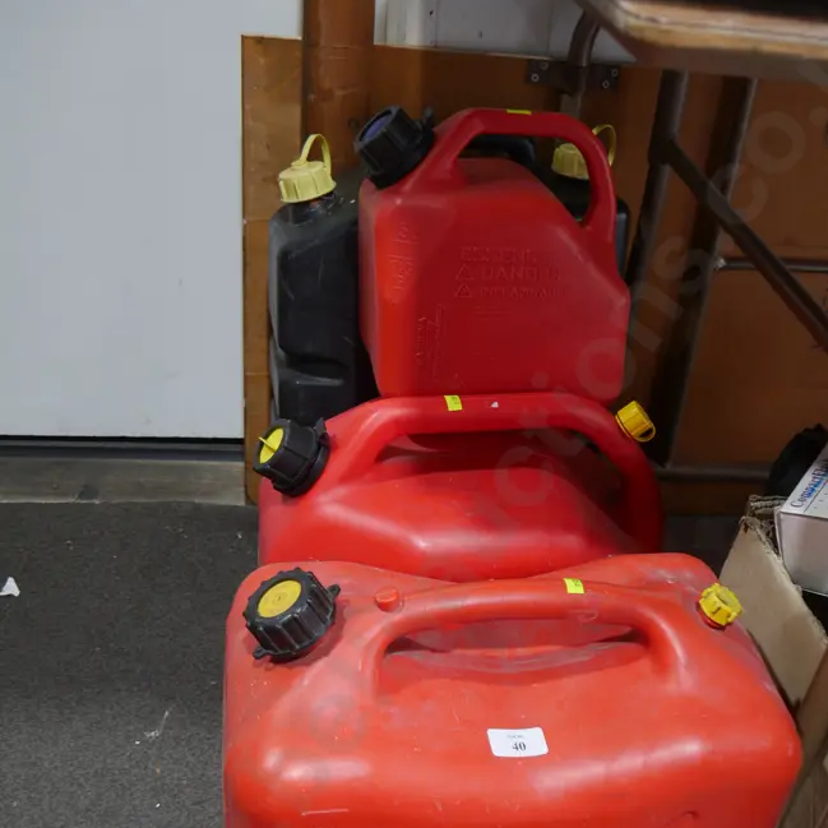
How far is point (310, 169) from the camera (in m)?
1.237
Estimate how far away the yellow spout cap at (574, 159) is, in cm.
136.0
